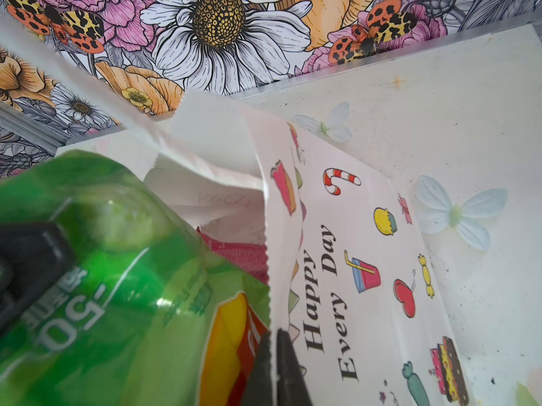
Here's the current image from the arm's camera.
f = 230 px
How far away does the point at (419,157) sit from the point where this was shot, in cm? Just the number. 35.0
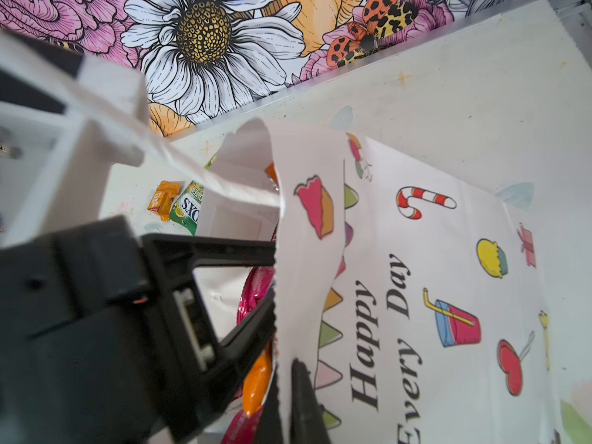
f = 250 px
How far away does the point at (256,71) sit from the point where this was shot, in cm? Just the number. 48.8
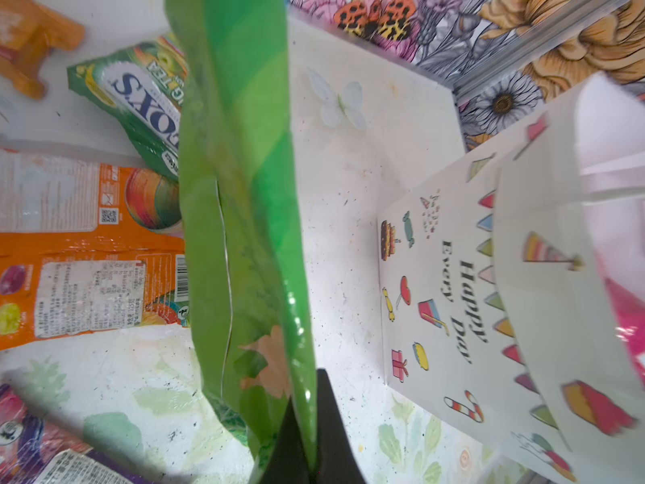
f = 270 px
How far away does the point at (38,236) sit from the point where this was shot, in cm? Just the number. 17.6
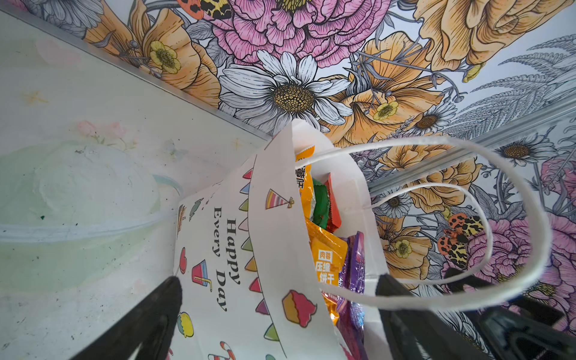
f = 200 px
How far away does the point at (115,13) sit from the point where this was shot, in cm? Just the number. 35.6
